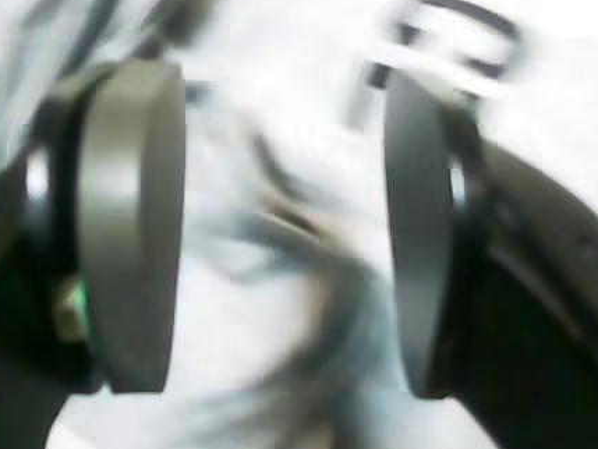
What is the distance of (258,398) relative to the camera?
221 millimetres

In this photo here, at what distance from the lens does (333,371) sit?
213 millimetres

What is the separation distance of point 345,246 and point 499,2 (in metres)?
0.078

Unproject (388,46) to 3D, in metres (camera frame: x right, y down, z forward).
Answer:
(0.025, -0.051, 0.215)

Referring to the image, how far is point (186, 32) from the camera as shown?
0.251 m

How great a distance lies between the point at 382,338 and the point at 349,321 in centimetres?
1.0

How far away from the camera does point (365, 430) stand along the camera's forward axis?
0.679ft

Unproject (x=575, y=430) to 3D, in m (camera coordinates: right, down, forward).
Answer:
(0.026, 0.019, 0.074)

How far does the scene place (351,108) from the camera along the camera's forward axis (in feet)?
0.716

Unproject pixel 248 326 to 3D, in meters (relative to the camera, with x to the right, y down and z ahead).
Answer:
(-0.015, 0.030, 0.225)

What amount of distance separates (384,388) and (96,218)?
137mm

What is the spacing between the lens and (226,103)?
0.776 ft

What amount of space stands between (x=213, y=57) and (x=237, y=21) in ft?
0.045

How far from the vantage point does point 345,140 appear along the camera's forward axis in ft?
0.715

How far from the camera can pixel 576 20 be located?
0.190 meters

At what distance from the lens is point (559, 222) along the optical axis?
0.084m
